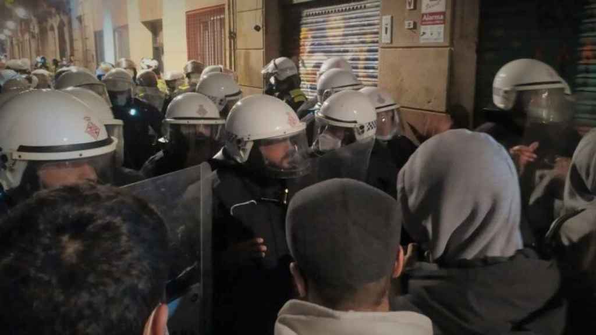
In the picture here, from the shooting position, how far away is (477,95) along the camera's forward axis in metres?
5.82

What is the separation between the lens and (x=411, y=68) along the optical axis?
6.39m

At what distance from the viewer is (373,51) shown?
24.4 feet

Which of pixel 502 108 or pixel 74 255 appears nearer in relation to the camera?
pixel 74 255

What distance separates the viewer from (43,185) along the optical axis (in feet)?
7.64

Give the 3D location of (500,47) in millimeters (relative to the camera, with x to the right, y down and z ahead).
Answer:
(2113, -1246, 5531)

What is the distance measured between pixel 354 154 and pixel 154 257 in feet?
7.43

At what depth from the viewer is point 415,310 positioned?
1.72 metres

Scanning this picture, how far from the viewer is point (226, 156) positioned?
300 cm

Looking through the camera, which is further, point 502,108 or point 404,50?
point 404,50

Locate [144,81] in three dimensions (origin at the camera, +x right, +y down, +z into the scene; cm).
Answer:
(-256, -143, 884)

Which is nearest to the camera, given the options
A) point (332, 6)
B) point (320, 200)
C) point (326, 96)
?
point (320, 200)

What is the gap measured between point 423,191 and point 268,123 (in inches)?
55.2

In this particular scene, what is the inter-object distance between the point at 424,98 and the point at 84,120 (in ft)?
14.7

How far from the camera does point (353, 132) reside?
12.9 feet

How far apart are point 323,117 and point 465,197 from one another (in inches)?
93.0

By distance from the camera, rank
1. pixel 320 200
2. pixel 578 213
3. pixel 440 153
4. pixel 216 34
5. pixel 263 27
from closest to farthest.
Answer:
pixel 320 200
pixel 440 153
pixel 578 213
pixel 263 27
pixel 216 34

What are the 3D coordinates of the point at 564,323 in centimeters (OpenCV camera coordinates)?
(91, 53, 180)

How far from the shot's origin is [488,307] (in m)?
1.66

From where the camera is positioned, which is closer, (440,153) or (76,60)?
(440,153)

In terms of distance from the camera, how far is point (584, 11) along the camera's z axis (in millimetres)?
4652

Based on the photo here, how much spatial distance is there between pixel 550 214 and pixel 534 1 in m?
2.67

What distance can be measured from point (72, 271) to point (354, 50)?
24.0ft
